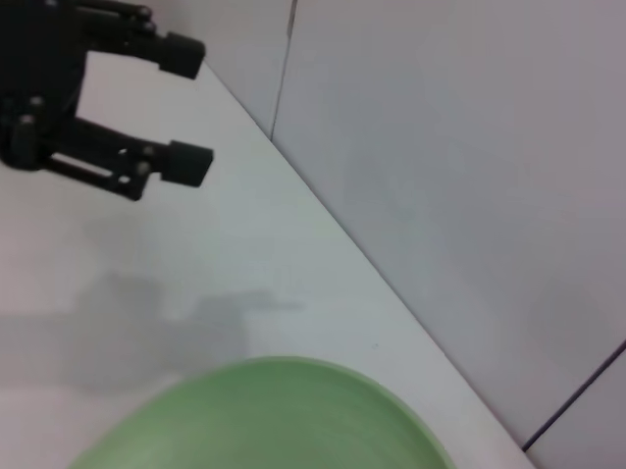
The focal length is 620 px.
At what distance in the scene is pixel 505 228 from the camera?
0.431 metres

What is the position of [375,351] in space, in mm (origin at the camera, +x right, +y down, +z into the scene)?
(52, 96, 508)

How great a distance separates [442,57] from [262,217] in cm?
23.5

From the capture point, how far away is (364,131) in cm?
53.5

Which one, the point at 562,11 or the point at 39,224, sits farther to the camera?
the point at 39,224

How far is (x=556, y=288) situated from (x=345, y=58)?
260 millimetres

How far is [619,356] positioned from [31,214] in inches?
18.25

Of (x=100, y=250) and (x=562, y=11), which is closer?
(x=562, y=11)

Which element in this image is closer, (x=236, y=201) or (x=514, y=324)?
(x=514, y=324)

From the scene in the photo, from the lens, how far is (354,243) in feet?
1.945

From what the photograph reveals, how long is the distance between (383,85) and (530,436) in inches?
11.57

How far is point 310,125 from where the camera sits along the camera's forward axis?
605mm

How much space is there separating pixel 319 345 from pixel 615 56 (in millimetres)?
294

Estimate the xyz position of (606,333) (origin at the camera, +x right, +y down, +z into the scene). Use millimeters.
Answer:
(183, 62, 386)

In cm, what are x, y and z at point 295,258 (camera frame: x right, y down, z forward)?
(-1.6, 2.2, 56.3)

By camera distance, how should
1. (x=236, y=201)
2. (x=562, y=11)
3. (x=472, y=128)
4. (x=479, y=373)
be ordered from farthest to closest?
(x=236, y=201) > (x=479, y=373) > (x=472, y=128) > (x=562, y=11)

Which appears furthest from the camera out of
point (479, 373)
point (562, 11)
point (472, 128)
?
point (479, 373)

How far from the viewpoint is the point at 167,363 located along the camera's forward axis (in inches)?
18.02

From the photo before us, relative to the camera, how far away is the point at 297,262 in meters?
0.559

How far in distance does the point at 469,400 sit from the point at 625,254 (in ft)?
0.615

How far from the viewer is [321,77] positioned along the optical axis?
1.866ft

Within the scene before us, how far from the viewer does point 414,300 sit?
0.538 m

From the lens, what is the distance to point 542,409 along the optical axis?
1.462 ft
